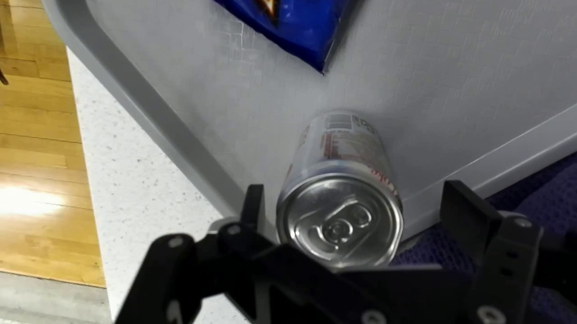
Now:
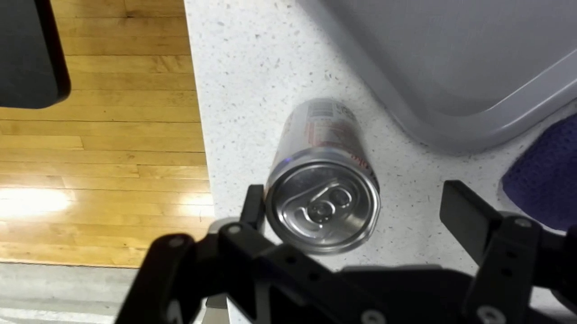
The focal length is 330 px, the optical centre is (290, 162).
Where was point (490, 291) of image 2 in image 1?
on the gripper
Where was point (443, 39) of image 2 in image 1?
[279, 176]
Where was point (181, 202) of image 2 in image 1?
hidden
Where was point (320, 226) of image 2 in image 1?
moved
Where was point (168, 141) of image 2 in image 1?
hidden
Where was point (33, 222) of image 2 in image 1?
[10, 232]
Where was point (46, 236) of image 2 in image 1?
[21, 246]
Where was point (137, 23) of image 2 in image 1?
hidden
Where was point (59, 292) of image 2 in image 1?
[26, 304]
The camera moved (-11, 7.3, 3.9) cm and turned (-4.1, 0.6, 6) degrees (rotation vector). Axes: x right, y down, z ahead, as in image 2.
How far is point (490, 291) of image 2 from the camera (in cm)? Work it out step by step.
Same point in image 1: it moves with the camera, so can't triangulate
Depth ~ 7.8 cm
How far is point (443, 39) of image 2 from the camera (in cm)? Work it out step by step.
Same point in image 1: (279, 176)
Lens distortion: small
With the camera's turn undone = (279, 176) rotated by (4.1, -0.6, -6) degrees = (276, 154)
Disparity in x = 276 - 443 = -167 px
Pixels from centre = 276 - 290 = -14 px
Depth = (focal length * move right - pixels from centre * move ahead) / disparity = (330 * (-11) - (-14) * 3.9) / (-167) = (-3630 - (-54.6)) / (-167) = -3575.4 / (-167) = 21.4 cm
